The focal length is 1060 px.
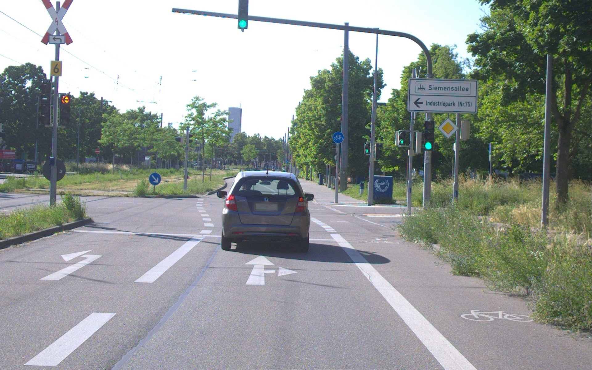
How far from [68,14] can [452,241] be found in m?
12.7

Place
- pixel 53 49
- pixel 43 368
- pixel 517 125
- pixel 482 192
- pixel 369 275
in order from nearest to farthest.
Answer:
pixel 43 368 → pixel 369 275 → pixel 53 49 → pixel 482 192 → pixel 517 125

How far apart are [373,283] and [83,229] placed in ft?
37.3

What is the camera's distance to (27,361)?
8.38 m

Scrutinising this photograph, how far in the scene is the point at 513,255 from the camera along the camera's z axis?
45.9 ft

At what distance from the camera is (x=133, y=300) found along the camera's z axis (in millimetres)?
12229

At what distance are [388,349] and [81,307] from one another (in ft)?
12.8

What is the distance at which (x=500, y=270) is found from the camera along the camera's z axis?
13.5 metres

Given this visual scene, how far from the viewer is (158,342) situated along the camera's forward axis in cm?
942

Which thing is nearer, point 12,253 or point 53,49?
point 12,253

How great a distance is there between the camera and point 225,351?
29.3 feet

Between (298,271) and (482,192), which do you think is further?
(482,192)

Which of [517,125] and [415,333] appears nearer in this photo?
[415,333]

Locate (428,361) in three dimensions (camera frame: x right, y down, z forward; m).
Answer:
(1.11, 1.48, 8.71)

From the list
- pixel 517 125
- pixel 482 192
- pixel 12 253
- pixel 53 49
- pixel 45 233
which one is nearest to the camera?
pixel 12 253

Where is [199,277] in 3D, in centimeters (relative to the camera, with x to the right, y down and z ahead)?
(-135, 136, 1508)

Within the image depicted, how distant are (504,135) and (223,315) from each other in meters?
52.4

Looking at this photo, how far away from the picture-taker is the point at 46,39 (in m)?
27.0

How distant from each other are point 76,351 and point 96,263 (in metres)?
7.87

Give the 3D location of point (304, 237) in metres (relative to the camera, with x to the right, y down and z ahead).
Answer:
(0.18, 1.00, 18.98)

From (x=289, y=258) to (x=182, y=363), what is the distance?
10194mm

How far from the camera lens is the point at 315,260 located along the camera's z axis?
1829 cm

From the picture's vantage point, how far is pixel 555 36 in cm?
2298
